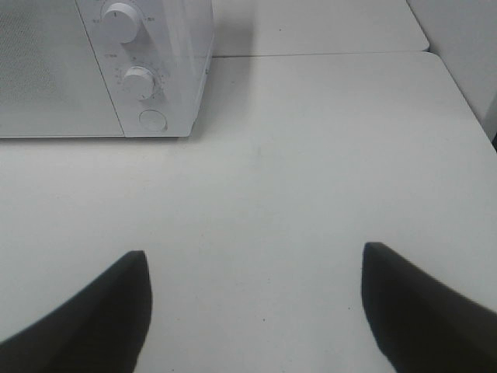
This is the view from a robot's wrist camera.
Which side edge, left or right, would the microwave located at (92,67) leave the frame through if it took the shortest horizontal path out?
Left.
Which side of the microwave located at (92,67) do I nudge, right or left, so it ends up closer to the middle of the image?
Left.
Does a leftward nudge carry the knob located at (121,21) away from the centre or toward the centre of the image?
Away from the centre.
